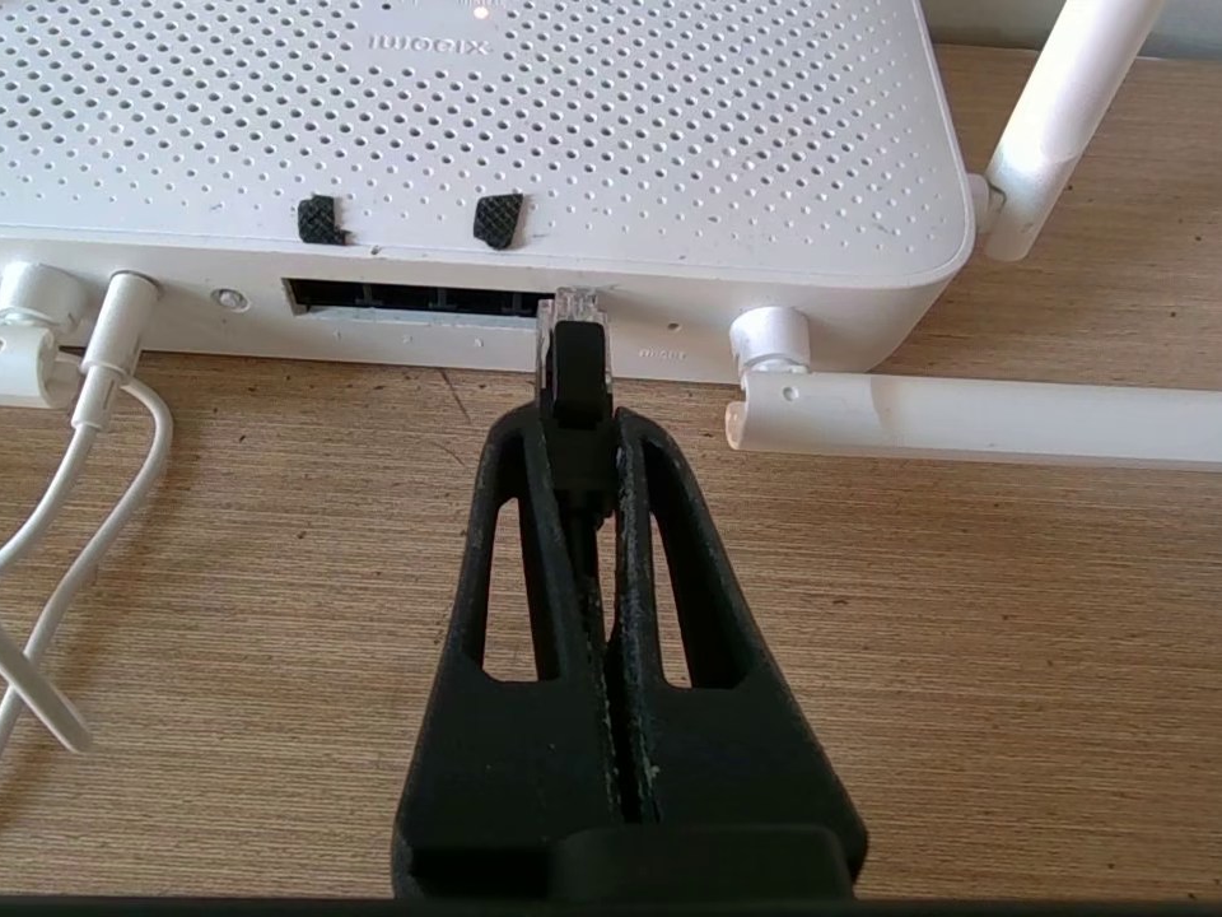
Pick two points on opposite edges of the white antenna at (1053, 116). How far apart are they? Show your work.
Real span ~ 1.4 cm
Endpoints: (1020, 98), (1091, 136)
Span in the image = sqrt((1091 - 1020)**2 + (136 - 98)**2) = 81 px
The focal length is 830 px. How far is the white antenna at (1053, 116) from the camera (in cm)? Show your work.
Distance from the camera = focal length * real span / span in the image = 830 * 1.4 / 81 = 14.3 cm
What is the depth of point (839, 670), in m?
0.142
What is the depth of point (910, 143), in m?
0.145
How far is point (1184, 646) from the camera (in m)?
0.145
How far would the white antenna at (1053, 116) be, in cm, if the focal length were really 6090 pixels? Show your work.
Distance from the camera = focal length * real span / span in the image = 6090 * 1.4 / 81 = 105.3 cm
